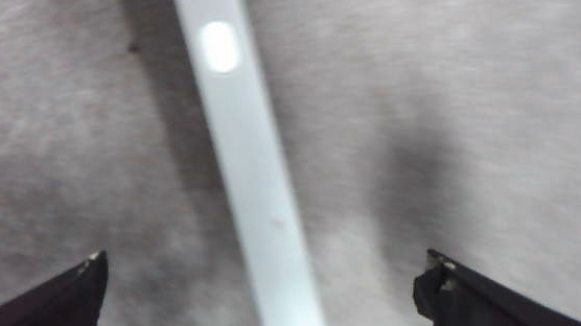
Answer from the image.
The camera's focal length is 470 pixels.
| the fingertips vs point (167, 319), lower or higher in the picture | higher |
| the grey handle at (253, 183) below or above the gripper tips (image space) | above |
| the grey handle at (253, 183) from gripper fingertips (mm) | 33 |
